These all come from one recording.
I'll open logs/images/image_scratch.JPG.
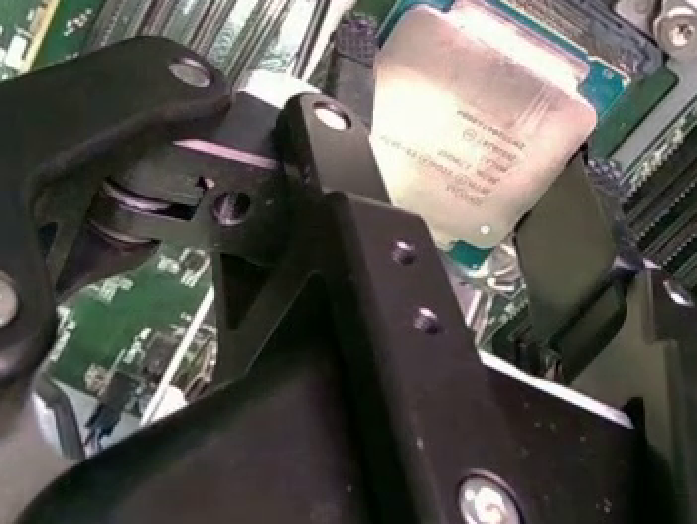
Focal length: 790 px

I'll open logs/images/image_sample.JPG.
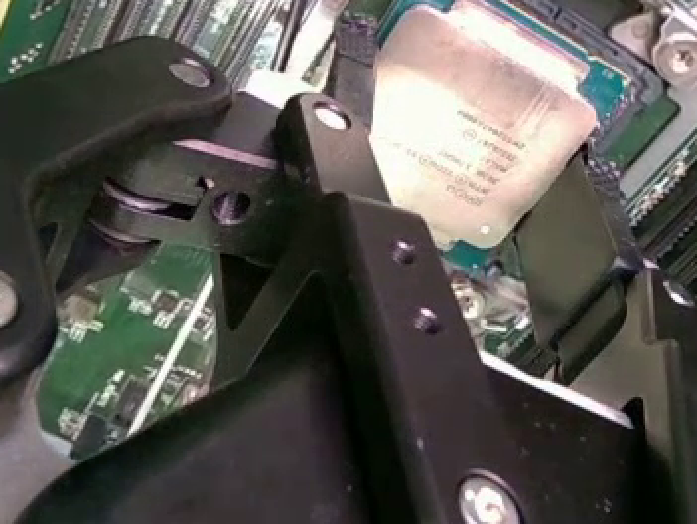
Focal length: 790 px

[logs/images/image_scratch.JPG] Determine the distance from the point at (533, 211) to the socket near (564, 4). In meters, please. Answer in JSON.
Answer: {"result_m": 0.042}
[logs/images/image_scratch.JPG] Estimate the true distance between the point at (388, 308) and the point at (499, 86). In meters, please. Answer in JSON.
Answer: {"result_m": 0.075}
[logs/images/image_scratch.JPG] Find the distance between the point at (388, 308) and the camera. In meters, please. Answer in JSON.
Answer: {"result_m": 0.077}
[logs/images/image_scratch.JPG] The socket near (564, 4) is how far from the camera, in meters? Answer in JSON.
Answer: {"result_m": 0.151}
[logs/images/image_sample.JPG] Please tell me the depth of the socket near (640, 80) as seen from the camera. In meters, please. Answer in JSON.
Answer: {"result_m": 0.143}
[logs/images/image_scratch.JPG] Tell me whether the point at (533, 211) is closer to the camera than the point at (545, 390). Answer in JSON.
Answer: {"result": false}
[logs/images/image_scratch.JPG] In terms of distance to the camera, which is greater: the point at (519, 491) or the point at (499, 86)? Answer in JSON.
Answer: {"result": "point at (499, 86)"}
